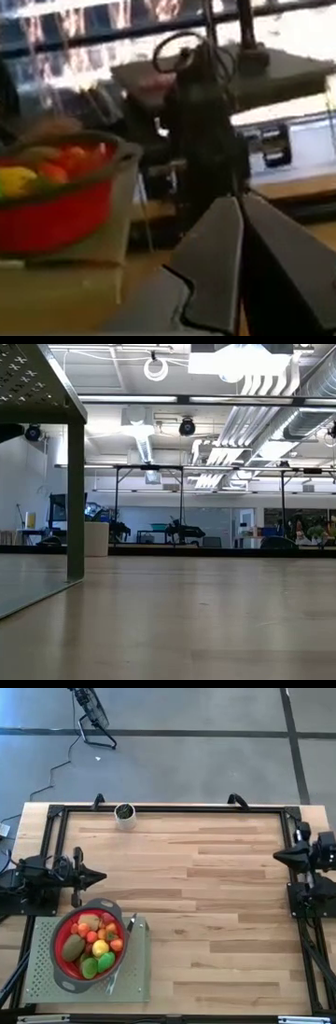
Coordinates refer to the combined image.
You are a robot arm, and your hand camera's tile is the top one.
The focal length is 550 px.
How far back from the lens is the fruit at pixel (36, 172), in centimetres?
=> 59.2
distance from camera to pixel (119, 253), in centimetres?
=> 54.5
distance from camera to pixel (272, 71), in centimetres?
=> 123.4
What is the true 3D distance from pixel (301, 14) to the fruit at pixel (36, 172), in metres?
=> 3.575
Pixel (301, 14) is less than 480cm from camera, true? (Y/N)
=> Y
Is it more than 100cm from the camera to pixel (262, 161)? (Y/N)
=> N
